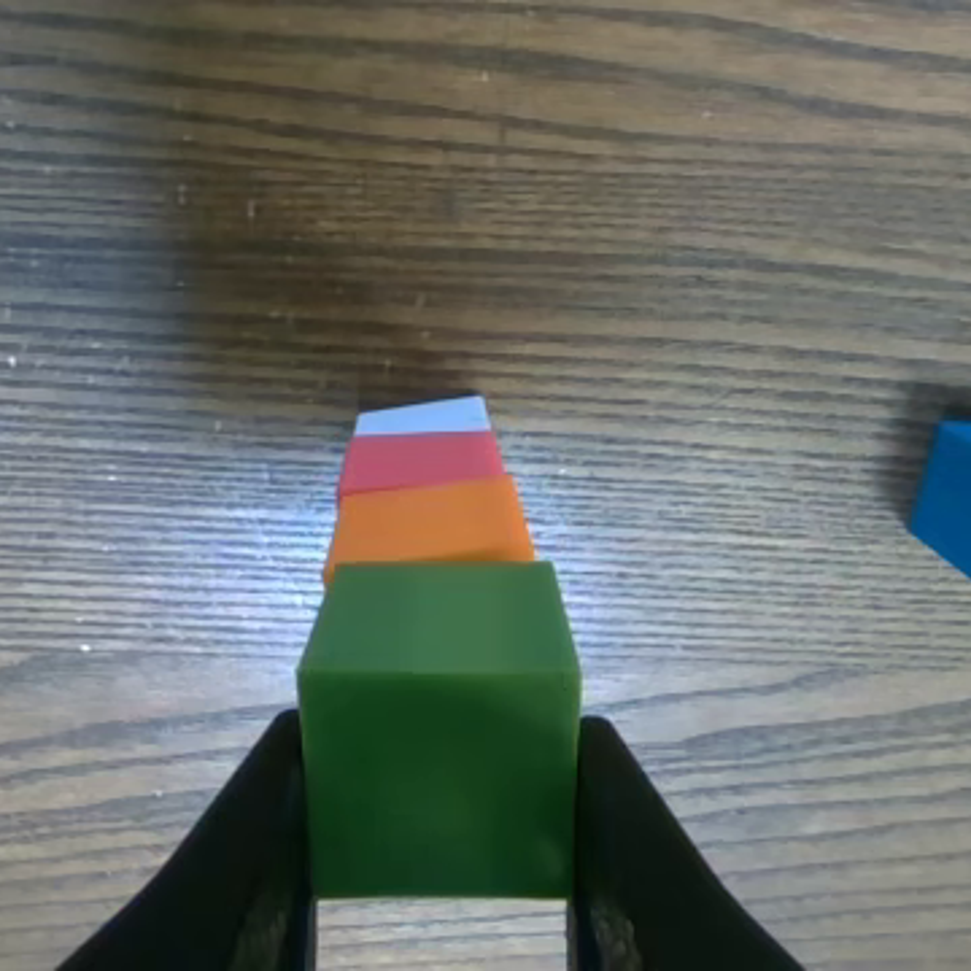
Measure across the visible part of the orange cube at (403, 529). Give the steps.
Physical size ≈ 2.4 cm
Edges: (336, 536), (521, 517)
Size in pixels = √((521 − 336)² + (536 − 517)²) = 186 px
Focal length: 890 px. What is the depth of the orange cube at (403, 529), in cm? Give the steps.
Depth = focal length × physical size ÷ size in pixels = 890 × 2.4 ÷ 186 = 11.5 cm
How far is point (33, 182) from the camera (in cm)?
16.5
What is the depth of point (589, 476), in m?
0.188
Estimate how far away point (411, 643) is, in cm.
8.4
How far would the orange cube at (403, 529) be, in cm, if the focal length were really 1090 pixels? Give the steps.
Depth = focal length × physical size ÷ size in pixels = 1090 × 2.4 ÷ 186 = 14.1 cm
